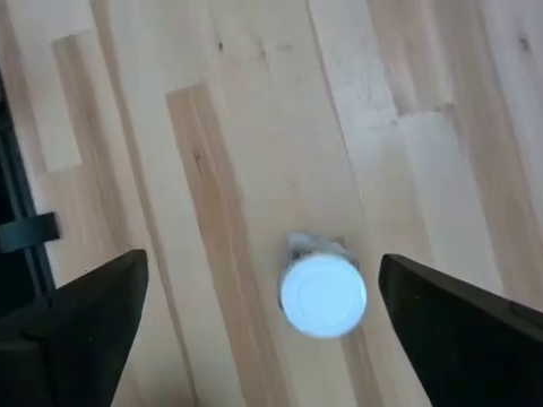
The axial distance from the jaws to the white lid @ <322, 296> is 6.5 centimetres.
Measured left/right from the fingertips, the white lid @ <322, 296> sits 3.6 centimetres to the right.
